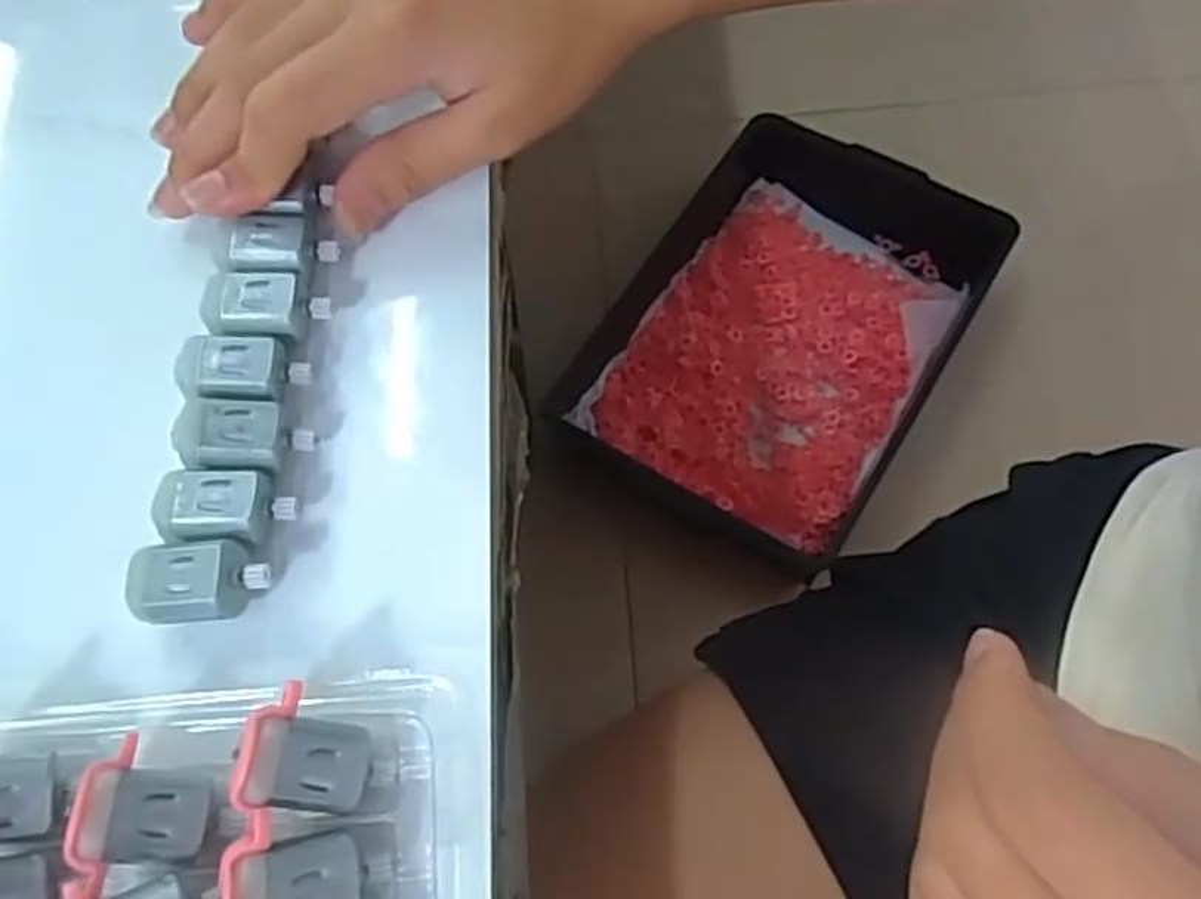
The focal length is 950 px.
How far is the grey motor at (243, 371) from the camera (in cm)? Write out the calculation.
Edge pixels: (175, 365), (312, 370)
Actual size ≈ 3.7 cm
Size in the image = √((312 − 175)² + (370 − 365)²) = 137 px
Depth = focal length × actual size / size in the image = 950 × 3.7 / 137 = 25.7 cm
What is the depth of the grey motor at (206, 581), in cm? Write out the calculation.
Edge pixels: (125, 588), (270, 575)
Actual size ≈ 3.6 cm
Size in the image = √((270 − 125)² + (588 − 575)²) = 146 px
Depth = focal length × actual size / size in the image = 950 × 3.6 / 146 = 23.4 cm
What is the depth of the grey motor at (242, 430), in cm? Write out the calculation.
Edge pixels: (172, 432), (315, 438)
Actual size ≈ 3.8 cm
Size in the image = √((315 − 172)² + (438 − 432)²) = 143 px
Depth = focal length × actual size / size in the image = 950 × 3.8 / 143 = 25.2 cm
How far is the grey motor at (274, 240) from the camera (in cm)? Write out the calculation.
Edge pixels: (223, 250), (341, 250)
Actual size ≈ 3.4 cm
Size in the image = 341 − 223 = 118 px
Depth = focal length × actual size / size in the image = 950 × 3.4 / 118 = 27.4 cm
